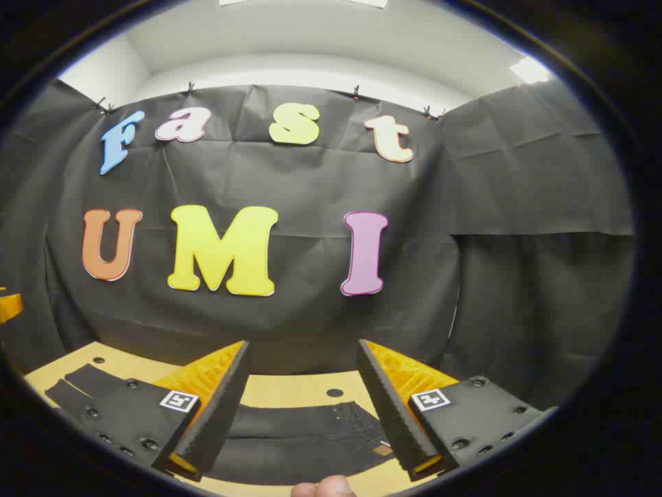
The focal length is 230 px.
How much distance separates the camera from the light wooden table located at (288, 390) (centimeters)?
Roughly 52.4 cm
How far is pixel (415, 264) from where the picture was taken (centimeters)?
Roughly 77.9 cm
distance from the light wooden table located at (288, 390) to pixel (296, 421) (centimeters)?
Roughly 16.4 cm
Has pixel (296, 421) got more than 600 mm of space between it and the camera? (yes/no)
No
